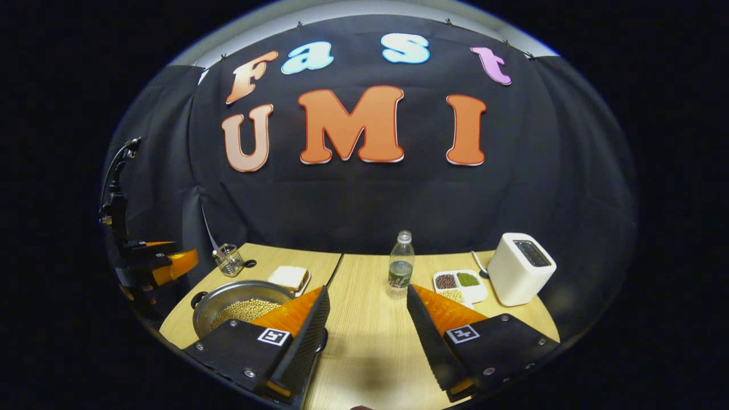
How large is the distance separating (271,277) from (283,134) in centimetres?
52.2

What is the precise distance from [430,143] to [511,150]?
34.1 centimetres

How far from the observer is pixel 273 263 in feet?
2.044

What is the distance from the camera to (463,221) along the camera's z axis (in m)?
0.627

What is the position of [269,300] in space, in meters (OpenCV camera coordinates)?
(-0.225, 0.218, 0.383)

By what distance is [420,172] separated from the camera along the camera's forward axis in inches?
22.41

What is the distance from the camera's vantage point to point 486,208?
0.593 metres

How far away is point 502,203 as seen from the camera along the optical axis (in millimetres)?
571

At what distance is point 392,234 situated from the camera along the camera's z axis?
0.682 meters

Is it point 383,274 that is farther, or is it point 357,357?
point 383,274

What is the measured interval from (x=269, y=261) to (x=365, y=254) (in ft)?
1.241

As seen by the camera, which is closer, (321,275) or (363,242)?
(321,275)

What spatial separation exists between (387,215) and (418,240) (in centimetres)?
16.7

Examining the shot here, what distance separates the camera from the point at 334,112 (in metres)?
0.485

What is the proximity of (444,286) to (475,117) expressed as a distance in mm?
621

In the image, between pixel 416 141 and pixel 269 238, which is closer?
pixel 416 141

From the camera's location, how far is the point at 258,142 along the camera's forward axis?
1.775 ft

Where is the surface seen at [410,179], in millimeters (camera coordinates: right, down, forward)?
(164, -161, 585)

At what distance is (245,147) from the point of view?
1.798 feet

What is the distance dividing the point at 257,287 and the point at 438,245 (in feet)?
2.089

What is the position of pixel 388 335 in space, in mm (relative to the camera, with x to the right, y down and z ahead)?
(60, 274, 332)

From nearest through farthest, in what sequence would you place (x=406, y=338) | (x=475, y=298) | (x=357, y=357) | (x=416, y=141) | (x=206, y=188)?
(x=357, y=357) < (x=406, y=338) < (x=475, y=298) < (x=416, y=141) < (x=206, y=188)

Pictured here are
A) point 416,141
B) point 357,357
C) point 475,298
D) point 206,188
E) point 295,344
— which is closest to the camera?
point 295,344
